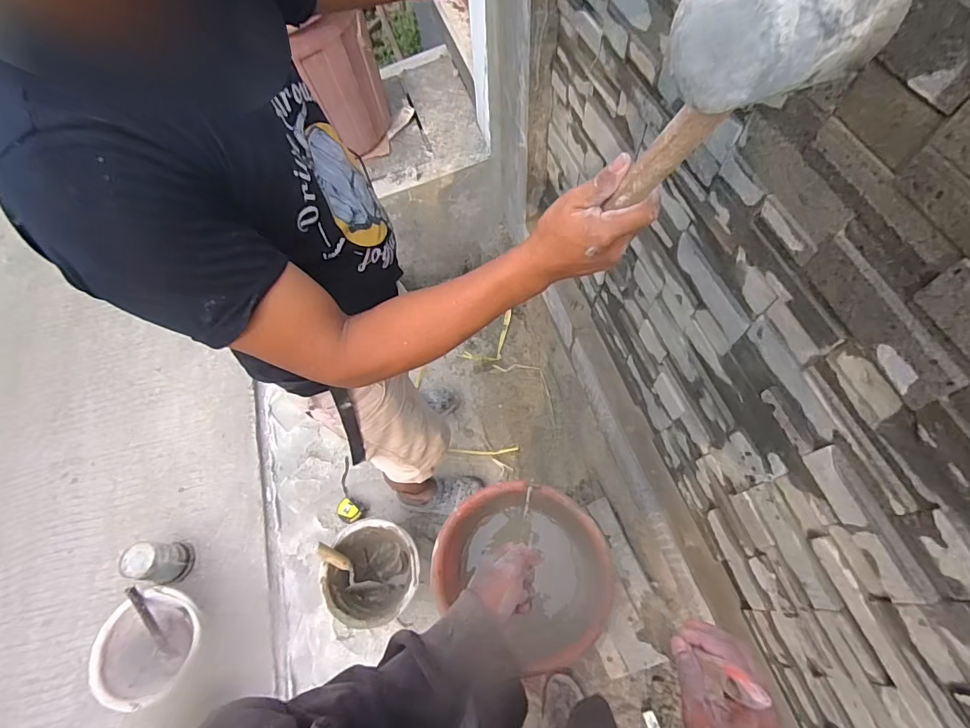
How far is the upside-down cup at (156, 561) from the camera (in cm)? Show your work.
Endpoints: (117, 564), (194, 563)
Physical size ≈ 20.9 cm
Size in the image = sqrt((194 - 117)^2 + (564 - 563)^2) = 77 px
Focal length ≈ 460 px
Depth = focal length * physical size / size in the image = 460 * 20.9 / 77 = 124.9 cm
